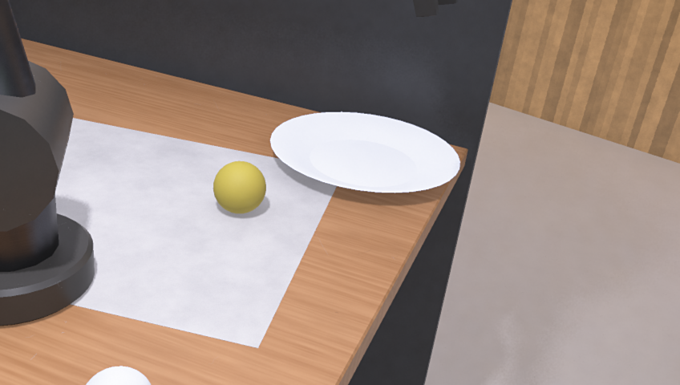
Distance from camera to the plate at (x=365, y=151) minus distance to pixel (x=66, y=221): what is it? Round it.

The plate at (x=365, y=151) sits 30 cm further back.

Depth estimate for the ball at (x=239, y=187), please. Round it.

Approximately 73 cm.

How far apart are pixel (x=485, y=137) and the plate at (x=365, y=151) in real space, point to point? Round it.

Estimated: 204 cm.

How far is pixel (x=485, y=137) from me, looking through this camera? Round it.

Close to 289 cm.

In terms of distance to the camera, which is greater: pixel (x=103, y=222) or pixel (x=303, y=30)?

Pixel (x=303, y=30) is more distant.

